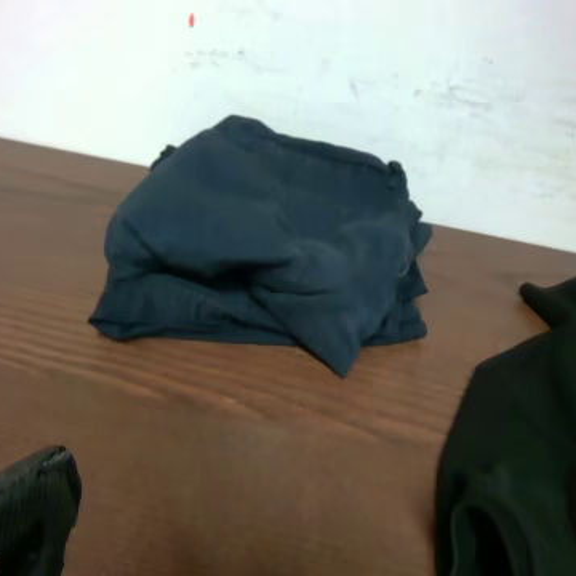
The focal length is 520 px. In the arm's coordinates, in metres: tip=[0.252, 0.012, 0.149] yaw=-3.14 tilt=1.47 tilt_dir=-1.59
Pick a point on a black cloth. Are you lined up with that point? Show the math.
Black cloth: pixel (269, 234)
Going straight down, the gripper lands: below the image
Gap right in the image ≈ -0.023 m
Gap up in the image ≈ 0.250 m
Image right, in the arm's axes = (cos(yaw), sin(yaw)) = (cos(-3.14), sin(-3.14)) = (-1.000, -0.002)
Image up, in the arm's axes = (-sin(yaw), cos(yaw)) = (0.002, -1.000)
Move = gap right × image right + gap up × image up = -0.023 × (-1.000, -0.002) + 0.250 × (0.002, -1.000) = (0.024, -0.250) m
Goal = tip + move = (0.252, 0.012) + (0.024, -0.250) = (0.276, -0.238) m
Distance to move = √(0.024² + (-0.250)²) = 0.251 m
Lined up (within 0.02 m)? 0.251 ≥ 0.02, so no
